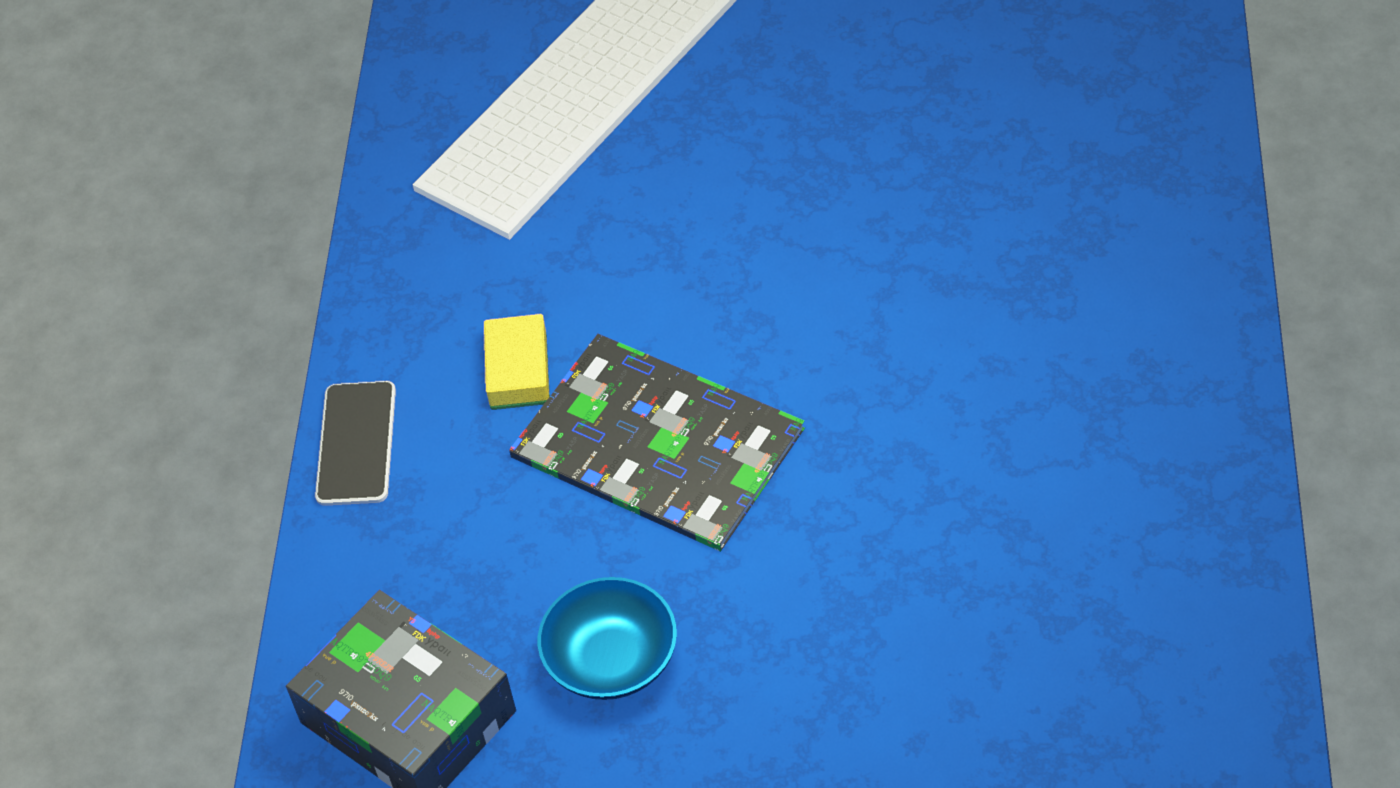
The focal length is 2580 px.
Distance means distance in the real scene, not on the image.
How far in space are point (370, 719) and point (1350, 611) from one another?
1.610 meters

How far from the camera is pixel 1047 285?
2.599 metres

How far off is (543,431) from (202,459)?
131.6 centimetres

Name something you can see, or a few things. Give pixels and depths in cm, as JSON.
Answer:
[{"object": "keyboard", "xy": [564, 108], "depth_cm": 278.0}, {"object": "book", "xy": [658, 441], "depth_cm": 250.4}]

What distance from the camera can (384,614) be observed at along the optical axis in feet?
7.684

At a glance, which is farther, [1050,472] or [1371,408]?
[1371,408]

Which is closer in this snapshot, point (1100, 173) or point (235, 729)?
point (1100, 173)

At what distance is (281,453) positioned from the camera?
12.159 feet

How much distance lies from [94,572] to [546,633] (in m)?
1.427

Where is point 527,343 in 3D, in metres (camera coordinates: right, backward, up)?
(-0.172, -2.566, 0.050)

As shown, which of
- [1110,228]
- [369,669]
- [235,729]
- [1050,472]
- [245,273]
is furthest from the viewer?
[245,273]

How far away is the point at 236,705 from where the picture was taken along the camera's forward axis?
3.455 m

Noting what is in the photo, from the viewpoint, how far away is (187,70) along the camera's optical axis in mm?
4197

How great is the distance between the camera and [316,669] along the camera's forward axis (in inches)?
91.04

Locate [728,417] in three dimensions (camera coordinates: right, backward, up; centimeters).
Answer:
(2.8, -251.5, -2.3)

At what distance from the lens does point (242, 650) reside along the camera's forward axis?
3.507 metres

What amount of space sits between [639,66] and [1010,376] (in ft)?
1.882

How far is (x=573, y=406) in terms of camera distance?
2.539 meters
